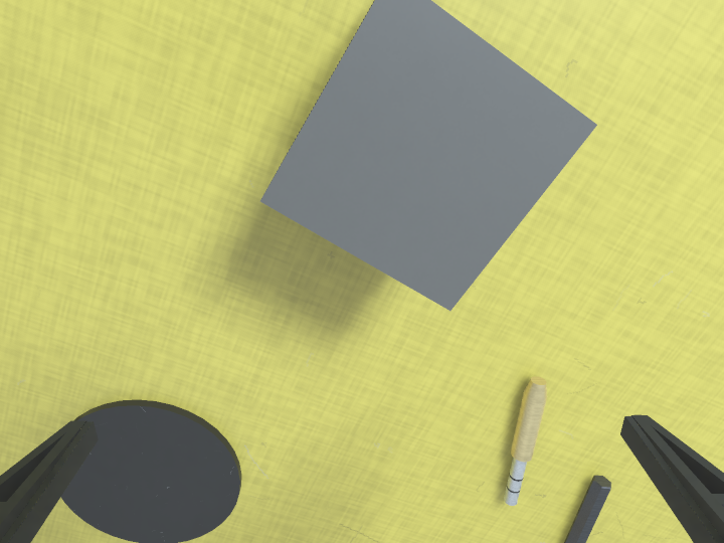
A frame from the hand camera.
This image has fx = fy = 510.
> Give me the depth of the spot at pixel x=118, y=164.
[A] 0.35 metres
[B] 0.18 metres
[B] 0.18 metres
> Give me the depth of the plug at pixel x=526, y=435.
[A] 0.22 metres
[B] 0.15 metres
[A] 0.22 metres
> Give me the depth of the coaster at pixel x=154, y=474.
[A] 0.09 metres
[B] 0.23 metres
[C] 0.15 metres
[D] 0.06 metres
[B] 0.23 metres
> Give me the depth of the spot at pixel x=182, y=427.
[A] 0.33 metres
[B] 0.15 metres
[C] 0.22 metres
[C] 0.22 metres
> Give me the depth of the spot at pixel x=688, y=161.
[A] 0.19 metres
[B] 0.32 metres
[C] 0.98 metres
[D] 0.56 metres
[A] 0.19 metres
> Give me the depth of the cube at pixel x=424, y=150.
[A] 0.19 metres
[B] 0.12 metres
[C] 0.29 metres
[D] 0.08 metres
[B] 0.12 metres
